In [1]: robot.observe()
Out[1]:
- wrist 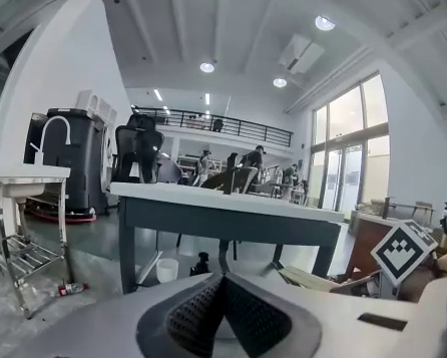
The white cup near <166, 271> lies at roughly 0.4 m from the camera.
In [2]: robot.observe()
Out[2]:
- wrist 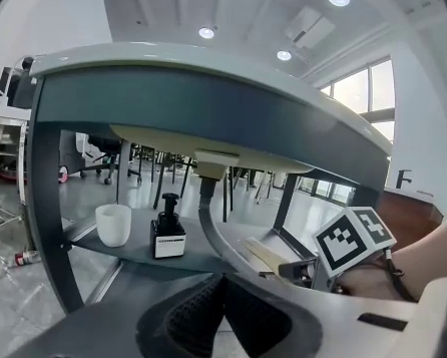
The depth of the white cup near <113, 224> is 0.3 m.
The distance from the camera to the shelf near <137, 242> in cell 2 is 0.3 m.
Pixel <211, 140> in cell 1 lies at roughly 6.5 m from the camera.
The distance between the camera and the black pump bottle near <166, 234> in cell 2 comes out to 0.3 m.
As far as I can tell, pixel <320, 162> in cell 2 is 0.2 m from the camera.
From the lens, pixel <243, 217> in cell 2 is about 1.1 m away.
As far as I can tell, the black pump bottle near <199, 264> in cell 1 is 0.5 m from the camera.
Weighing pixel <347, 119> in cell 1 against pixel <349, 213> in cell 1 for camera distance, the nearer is pixel <349, 213> in cell 1.
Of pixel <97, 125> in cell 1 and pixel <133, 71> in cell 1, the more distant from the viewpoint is pixel <133, 71> in cell 1.
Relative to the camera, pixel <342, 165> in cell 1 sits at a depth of 4.1 m.
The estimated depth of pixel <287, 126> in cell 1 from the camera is 7.0 m.
